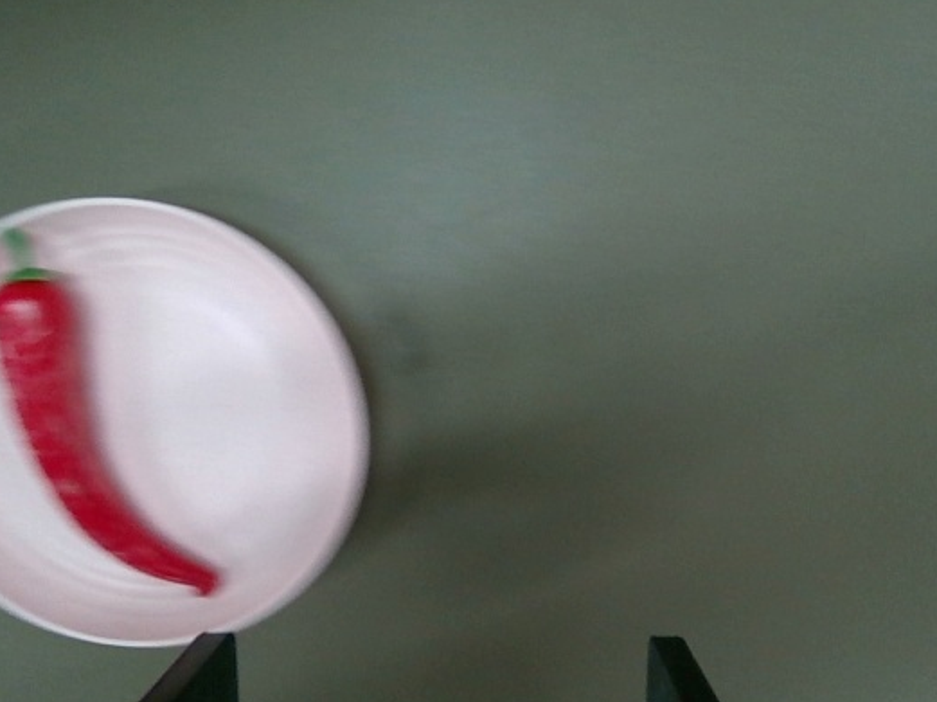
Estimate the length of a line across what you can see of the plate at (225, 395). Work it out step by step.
Physical span ~ 19.8 cm
Opposite edges: (138, 200), (138, 645)
Apparent span = 645 - 200 = 445 px
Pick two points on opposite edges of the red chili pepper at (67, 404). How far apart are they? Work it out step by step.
Physical span ~ 14.2 cm
Opposite edges: (4, 284), (158, 577)
Apparent span = sqrt((158 - 4)**2 + (577 - 284)**2) = 331 px
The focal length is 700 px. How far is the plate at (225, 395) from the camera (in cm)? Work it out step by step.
Depth = focal length * physical span / apparent span = 700 * 19.8 / 445 = 31.1 cm
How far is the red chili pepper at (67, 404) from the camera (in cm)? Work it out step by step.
Depth = focal length * physical span / apparent span = 700 * 14.2 / 331 = 30.0 cm
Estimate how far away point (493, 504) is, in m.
0.34
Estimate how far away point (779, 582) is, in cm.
34.9
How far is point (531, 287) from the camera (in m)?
0.32
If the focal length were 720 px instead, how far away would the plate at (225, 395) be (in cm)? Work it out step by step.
Depth = focal length * physical span / apparent span = 720 * 19.8 / 445 = 32.0 cm
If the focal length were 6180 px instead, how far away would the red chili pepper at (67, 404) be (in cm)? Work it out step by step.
Depth = focal length * physical span / apparent span = 6180 * 14.2 / 331 = 265.1 cm
